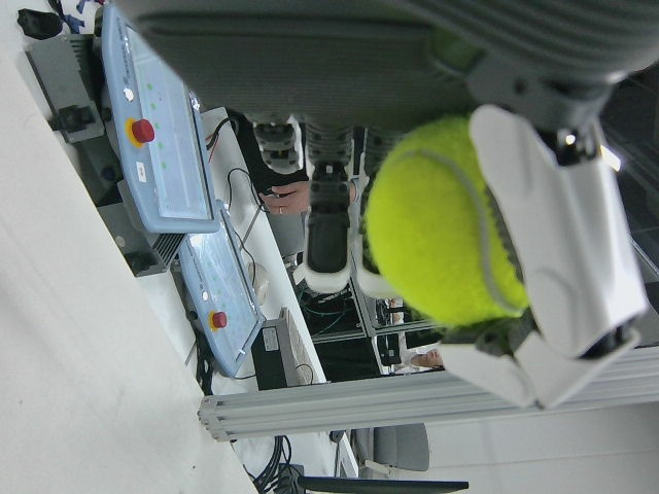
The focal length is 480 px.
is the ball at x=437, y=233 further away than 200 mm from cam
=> no
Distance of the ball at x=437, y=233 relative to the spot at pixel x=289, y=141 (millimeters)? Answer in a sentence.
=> It's about 93 mm.
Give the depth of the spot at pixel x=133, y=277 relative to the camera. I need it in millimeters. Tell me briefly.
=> Maybe 562 mm.
